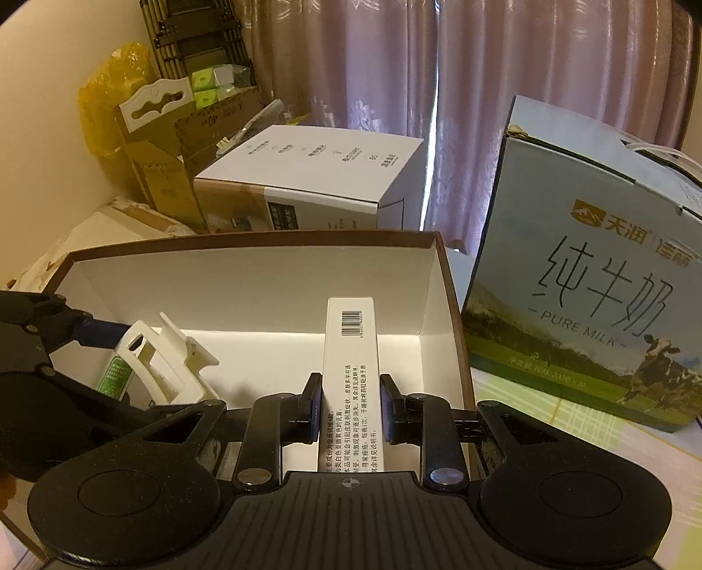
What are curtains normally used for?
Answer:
Covering a window.
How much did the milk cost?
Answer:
Can't tell from the photo.
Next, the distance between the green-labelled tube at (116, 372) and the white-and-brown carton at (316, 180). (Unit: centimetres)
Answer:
around 22.5 cm
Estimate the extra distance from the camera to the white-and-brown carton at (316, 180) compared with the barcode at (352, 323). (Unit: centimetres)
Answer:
around 8.1 cm
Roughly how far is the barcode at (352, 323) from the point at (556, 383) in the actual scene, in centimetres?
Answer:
around 19.8 cm
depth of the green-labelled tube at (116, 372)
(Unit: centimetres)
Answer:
around 21.5 cm
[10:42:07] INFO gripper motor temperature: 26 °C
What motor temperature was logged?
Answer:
26 °C
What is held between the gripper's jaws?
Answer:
It is a narrow white box with printed text.
